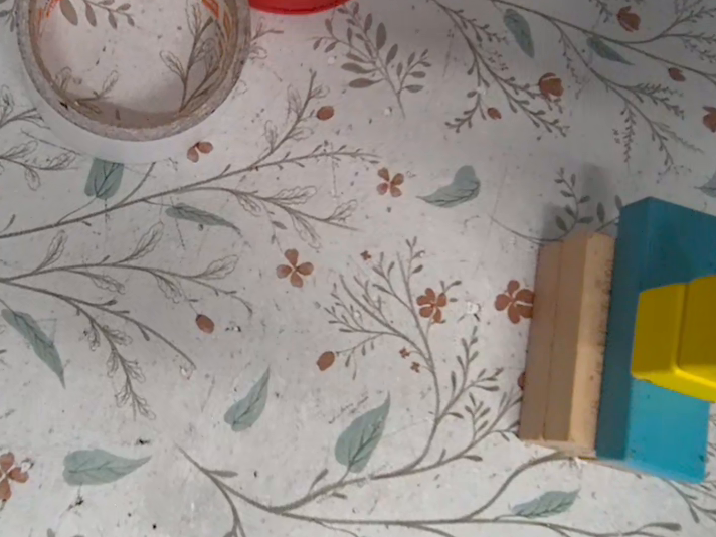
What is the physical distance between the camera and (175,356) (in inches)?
9.94

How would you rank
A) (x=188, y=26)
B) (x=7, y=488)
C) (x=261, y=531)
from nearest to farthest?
1. (x=7, y=488)
2. (x=261, y=531)
3. (x=188, y=26)

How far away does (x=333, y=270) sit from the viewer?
0.283 metres

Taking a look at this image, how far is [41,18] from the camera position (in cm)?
24.9

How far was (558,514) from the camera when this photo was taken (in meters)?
0.298

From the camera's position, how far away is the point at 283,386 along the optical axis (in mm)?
266

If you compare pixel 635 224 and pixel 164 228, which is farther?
pixel 635 224

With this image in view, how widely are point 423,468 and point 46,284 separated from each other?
0.160m

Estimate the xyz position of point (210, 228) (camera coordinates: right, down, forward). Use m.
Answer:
(-0.060, -0.015, 0.267)

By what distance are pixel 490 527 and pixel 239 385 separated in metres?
0.109

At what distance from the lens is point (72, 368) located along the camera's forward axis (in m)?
0.237

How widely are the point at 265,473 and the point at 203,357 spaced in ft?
0.153

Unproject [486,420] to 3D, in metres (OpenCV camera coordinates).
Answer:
(0.046, 0.056, 0.295)

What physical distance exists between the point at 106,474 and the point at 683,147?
28.4 centimetres

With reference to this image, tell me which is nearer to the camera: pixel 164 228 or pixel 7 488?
pixel 7 488

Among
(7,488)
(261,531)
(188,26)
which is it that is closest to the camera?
(7,488)

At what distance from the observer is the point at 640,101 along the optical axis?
350 millimetres

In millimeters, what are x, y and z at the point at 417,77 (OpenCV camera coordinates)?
(22, -77, 313)

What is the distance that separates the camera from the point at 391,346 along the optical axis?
0.286m

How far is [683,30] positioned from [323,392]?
0.771ft

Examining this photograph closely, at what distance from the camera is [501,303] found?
307 mm

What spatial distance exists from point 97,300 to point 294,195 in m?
0.090

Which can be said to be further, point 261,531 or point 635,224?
point 635,224
